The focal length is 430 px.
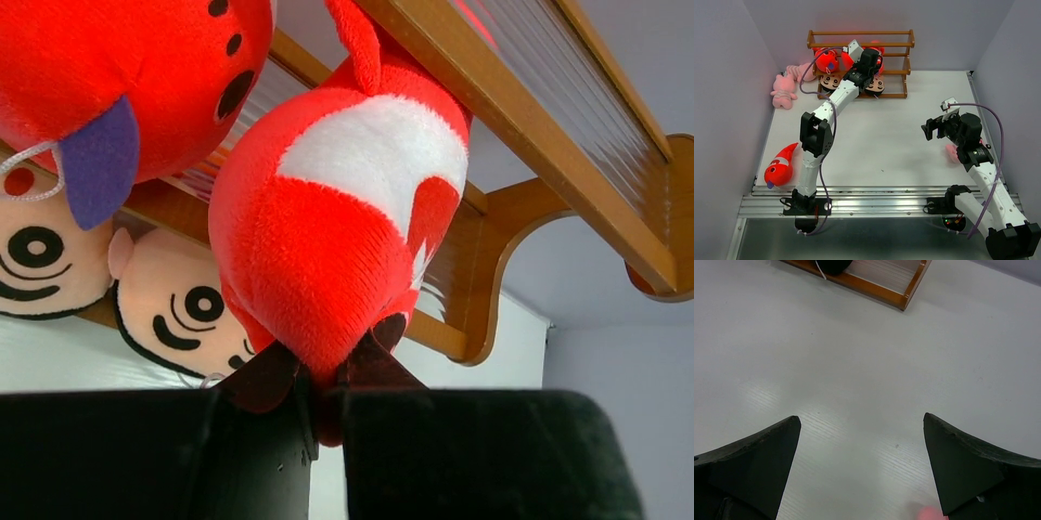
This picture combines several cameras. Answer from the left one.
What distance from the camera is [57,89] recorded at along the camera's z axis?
0.114 metres

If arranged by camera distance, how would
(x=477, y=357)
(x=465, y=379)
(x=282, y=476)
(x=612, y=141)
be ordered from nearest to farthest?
(x=282, y=476) < (x=612, y=141) < (x=477, y=357) < (x=465, y=379)

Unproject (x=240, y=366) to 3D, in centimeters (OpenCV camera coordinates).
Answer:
(-7.0, 6.4, 27.1)

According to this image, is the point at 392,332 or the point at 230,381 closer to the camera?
the point at 230,381

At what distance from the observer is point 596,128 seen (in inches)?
8.01

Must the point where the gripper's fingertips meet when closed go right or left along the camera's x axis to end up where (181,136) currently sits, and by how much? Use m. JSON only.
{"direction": "left", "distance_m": 0.051}

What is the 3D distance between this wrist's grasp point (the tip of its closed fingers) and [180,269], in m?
0.132

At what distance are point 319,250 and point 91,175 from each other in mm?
77

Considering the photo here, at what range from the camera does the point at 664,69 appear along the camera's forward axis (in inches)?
10.20

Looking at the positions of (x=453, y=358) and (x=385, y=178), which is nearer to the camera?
(x=385, y=178)

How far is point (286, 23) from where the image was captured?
0.827 ft

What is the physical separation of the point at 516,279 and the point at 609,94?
1.355ft

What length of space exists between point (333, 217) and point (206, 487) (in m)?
0.072

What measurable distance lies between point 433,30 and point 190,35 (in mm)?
72

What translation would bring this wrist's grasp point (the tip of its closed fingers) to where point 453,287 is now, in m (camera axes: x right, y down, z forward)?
(0.090, 0.001, 0.199)

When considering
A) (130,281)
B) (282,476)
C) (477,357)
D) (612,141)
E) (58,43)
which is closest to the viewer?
(282,476)

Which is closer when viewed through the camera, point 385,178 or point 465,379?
point 385,178

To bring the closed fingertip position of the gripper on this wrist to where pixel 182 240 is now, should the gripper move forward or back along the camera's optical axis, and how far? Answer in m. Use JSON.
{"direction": "forward", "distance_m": 0.099}

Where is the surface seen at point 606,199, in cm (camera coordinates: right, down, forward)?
(11.4, -3.0, 18.7)

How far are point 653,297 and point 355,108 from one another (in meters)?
0.219

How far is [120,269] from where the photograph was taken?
238mm

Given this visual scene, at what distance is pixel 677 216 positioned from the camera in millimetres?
243

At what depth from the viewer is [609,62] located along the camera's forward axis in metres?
0.216

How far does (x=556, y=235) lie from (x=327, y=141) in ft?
1.405

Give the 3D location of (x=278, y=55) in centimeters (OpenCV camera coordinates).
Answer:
(-4.4, -12.9, 25.8)

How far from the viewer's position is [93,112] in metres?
0.120

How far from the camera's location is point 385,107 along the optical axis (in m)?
0.122
